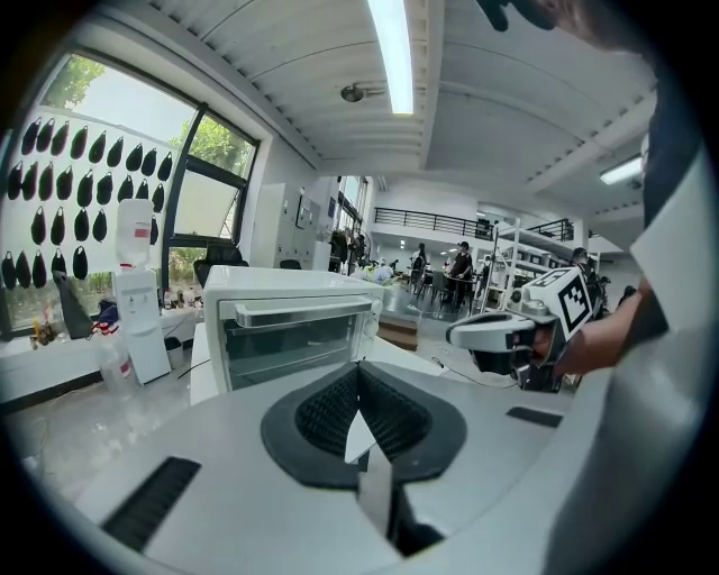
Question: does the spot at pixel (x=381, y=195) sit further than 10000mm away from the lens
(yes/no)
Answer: No.

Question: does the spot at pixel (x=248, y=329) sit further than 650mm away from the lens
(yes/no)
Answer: No.

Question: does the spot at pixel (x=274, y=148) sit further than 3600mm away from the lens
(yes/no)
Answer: No.

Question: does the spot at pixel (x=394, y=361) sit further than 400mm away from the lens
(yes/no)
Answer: Yes.

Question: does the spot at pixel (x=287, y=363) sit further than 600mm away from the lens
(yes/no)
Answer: No.

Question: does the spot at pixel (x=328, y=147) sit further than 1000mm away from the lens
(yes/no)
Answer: Yes.

